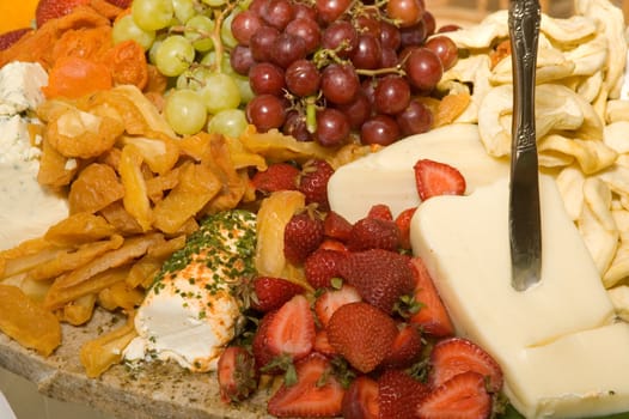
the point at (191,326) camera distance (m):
0.608
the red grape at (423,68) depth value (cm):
69.6
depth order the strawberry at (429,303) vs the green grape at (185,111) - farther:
green grape
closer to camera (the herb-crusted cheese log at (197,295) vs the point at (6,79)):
herb-crusted cheese log at (197,295)
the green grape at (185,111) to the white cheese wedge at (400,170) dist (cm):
12.8
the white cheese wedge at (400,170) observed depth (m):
0.662
